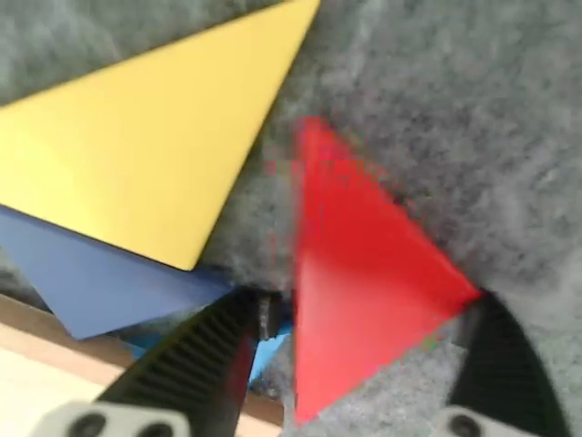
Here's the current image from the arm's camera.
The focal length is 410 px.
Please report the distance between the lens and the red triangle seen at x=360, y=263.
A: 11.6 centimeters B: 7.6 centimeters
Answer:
A
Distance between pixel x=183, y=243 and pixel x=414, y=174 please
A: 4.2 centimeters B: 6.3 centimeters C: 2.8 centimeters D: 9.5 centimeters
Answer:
B
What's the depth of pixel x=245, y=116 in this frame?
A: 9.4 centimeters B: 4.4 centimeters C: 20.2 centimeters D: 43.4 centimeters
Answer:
A
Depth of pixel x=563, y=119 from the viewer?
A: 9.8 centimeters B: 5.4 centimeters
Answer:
A
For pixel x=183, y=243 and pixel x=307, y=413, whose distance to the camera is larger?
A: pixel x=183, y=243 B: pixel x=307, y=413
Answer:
B
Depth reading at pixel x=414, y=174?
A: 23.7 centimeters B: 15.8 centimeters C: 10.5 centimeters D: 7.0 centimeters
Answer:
C
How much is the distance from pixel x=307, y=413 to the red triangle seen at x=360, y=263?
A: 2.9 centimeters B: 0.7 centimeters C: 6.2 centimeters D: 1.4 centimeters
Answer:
C
